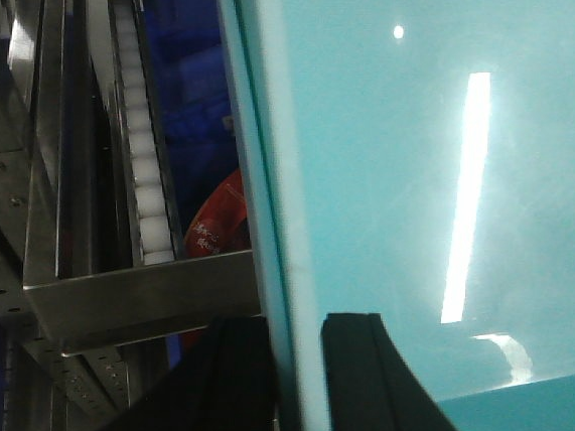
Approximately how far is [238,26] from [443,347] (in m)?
0.145

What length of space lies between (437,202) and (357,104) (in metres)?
0.047

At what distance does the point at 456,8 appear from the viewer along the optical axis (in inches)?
7.13

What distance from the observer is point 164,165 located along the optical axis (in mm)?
492

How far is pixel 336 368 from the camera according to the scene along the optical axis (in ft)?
0.284

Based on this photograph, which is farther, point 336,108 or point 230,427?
point 336,108

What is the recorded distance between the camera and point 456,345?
19.7 centimetres

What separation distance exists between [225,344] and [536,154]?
159 millimetres

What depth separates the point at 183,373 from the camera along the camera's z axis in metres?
0.089

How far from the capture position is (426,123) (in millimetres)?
183

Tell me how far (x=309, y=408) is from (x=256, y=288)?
1.106ft

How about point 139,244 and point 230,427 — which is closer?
point 230,427

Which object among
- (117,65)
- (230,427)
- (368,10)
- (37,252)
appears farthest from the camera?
(117,65)

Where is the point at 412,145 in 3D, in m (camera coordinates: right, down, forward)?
(0.046, -0.026, 0.182)

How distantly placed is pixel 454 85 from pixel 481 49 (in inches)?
0.69

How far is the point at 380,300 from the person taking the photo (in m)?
0.188

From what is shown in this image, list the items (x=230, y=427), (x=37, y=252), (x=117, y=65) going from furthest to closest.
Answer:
(x=117, y=65) → (x=37, y=252) → (x=230, y=427)

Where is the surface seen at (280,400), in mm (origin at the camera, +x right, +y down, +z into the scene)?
(-1, 30, 82)

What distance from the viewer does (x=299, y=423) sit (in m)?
0.077

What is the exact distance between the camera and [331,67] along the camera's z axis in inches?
7.00

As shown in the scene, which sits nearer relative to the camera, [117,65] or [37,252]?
[37,252]

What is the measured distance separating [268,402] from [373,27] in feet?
0.463

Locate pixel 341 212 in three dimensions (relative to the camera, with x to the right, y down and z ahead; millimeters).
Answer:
(20, -1, 181)
